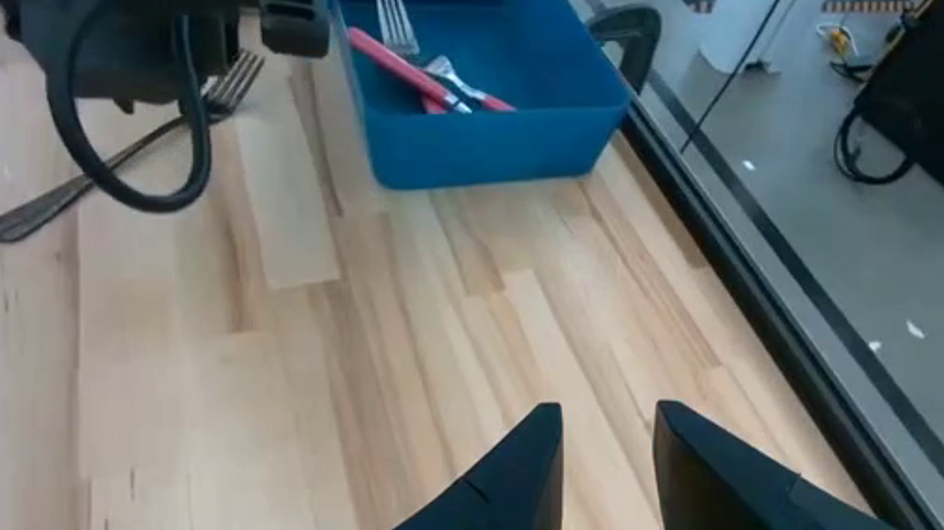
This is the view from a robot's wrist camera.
Is the target, the red-handled utensil near x=422, y=77, left or right of where the fingers are?
Left
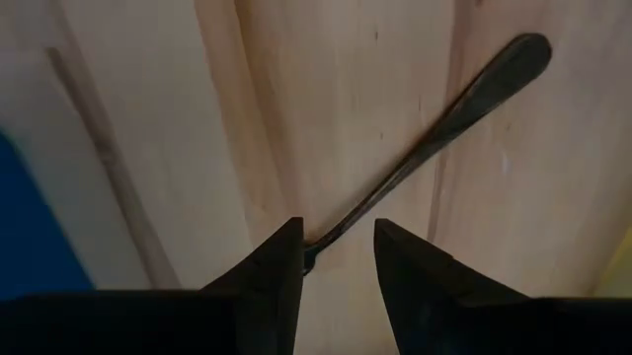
Is the target, the dark grey metal fork near x=425, y=148, left or right of where the fingers are?
Right
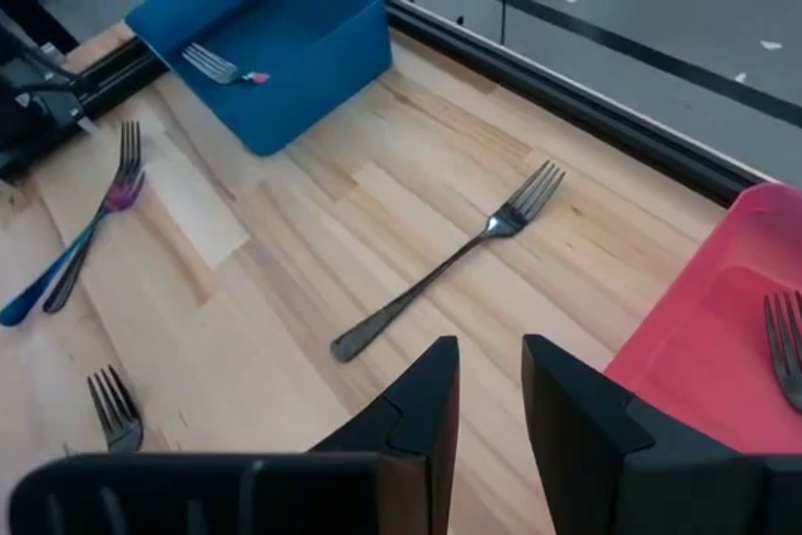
Is the target, the grey fork, left or right of where the fingers are?
Right
